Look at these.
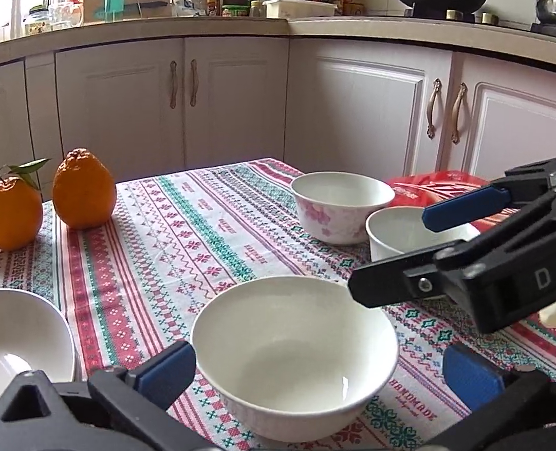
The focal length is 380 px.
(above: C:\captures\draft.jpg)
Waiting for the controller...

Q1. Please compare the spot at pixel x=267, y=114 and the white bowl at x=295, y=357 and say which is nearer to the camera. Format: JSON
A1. {"value": "white bowl at x=295, y=357"}

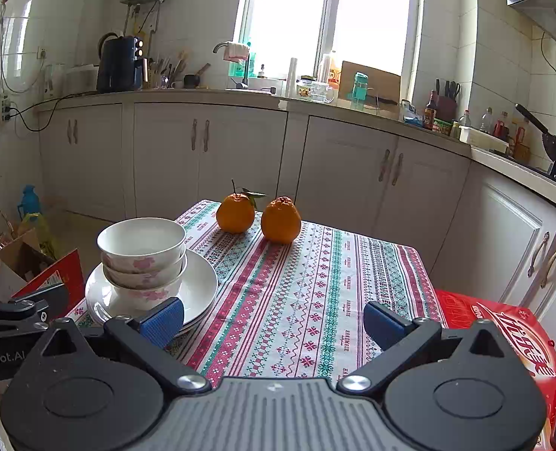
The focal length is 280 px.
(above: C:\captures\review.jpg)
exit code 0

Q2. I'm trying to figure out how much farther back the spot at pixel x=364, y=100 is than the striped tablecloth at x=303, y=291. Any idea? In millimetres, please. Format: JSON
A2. {"value_mm": 823}

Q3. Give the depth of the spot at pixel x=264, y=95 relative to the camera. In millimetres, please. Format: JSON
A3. {"value_mm": 1038}

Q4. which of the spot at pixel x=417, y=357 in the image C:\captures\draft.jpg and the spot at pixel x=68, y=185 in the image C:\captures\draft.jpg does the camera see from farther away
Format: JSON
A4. {"value": "spot at pixel x=68, y=185 in the image C:\\captures\\draft.jpg"}

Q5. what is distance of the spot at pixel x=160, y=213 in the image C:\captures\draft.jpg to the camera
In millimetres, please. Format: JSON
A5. {"value_mm": 464}

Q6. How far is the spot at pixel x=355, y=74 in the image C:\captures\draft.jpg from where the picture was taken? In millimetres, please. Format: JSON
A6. {"value_mm": 1000}

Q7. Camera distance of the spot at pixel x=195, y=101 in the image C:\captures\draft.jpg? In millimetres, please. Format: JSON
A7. {"value_mm": 1118}

